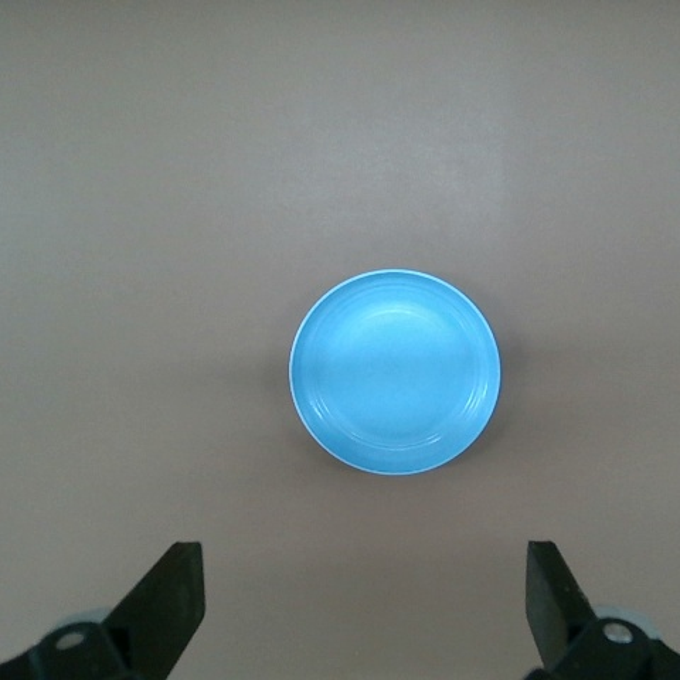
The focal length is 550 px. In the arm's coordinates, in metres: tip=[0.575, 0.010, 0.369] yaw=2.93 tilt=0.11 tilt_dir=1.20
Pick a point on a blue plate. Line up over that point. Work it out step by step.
Blue plate: at (394, 361)
Going straight down, the gripper lands at: (396, 335)
Offset right in the picture ≈ -0.004 m
Offset up in the picture ≈ -0.025 m
Picture right, in the arm's axes = (cos(yaw), sin(yaw)) = (cos(2.93), sin(2.93)) = (-0.978, 0.210)
Picture up, in the arm's axes = (-sin(yaw), cos(yaw)) = (-0.210, -0.978)
Move = offset right · picture right + offset up · picture up = -0.004 · (-0.978, 0.210) + (-0.025) · (-0.210, -0.978) = (0.009, 0.024) m
Target = tip + move = (0.575, 0.010) + (0.009, 0.024) = (0.584, 0.034) m
Length of the move = √(0.009² + 0.024²) = 0.026 m
Lined up to begin with (within 0.02 m)? 0.026 ≥ 0.02, so no
